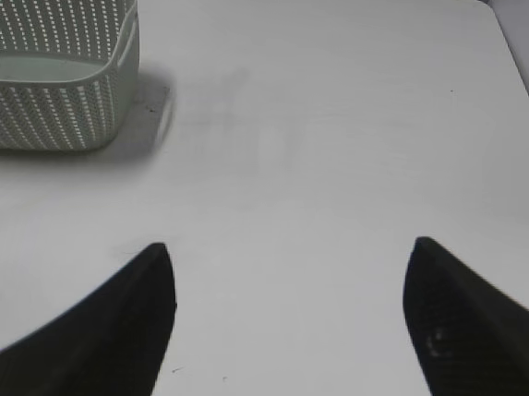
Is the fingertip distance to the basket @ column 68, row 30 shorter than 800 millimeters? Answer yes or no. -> yes
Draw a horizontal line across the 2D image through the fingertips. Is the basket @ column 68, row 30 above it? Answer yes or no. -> yes
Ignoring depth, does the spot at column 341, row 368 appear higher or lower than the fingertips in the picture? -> lower
